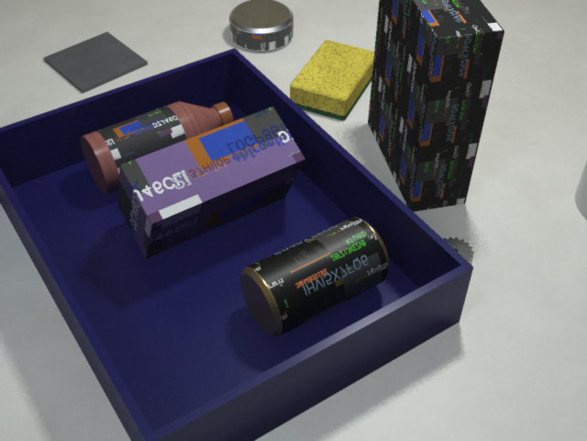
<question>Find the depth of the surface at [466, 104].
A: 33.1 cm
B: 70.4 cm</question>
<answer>B</answer>
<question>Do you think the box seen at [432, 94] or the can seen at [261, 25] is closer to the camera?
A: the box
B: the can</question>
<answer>A</answer>
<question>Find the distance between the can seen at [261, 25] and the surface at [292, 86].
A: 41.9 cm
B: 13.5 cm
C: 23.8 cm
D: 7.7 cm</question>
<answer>B</answer>
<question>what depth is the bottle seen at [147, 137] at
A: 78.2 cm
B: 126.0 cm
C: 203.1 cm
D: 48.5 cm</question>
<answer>A</answer>
